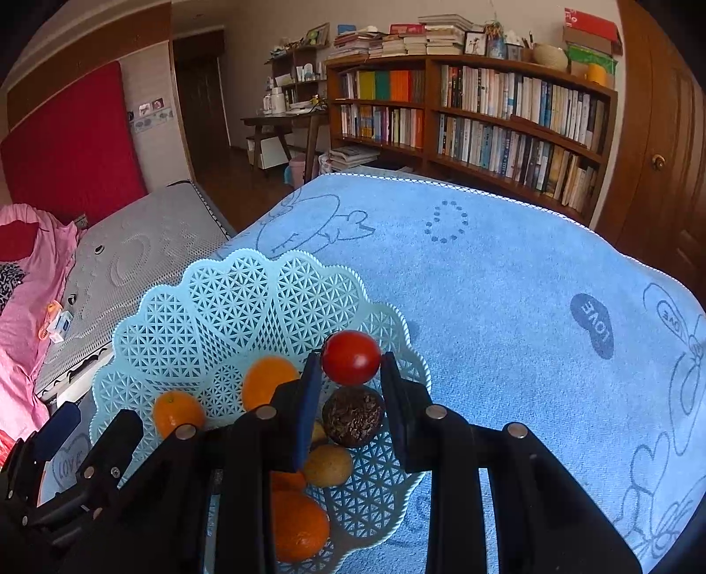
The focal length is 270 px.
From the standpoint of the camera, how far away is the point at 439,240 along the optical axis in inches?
11.36

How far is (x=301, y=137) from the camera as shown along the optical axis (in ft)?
7.965

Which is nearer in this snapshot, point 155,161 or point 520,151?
point 520,151

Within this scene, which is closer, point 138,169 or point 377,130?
point 377,130

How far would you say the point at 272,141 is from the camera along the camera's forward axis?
2495 millimetres

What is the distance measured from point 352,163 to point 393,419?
1751 mm

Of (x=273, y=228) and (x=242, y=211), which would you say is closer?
(x=273, y=228)

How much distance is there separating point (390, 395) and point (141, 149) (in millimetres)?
3591

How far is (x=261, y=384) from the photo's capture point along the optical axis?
0.149 metres

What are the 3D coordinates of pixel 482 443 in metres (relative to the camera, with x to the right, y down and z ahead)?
(0.040, 0.047, 0.067)

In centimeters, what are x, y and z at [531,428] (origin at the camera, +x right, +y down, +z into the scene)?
(12.8, 9.7, 14.3)

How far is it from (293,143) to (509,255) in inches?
113.37

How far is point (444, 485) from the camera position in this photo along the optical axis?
4.9 centimetres

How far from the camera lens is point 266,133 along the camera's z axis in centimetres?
242.1

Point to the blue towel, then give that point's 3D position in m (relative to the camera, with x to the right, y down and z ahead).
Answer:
[485,274], at (0.136, -0.017, 0.251)

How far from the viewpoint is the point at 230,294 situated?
7.87 inches

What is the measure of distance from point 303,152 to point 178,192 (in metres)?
1.367

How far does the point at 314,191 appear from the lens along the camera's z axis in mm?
373
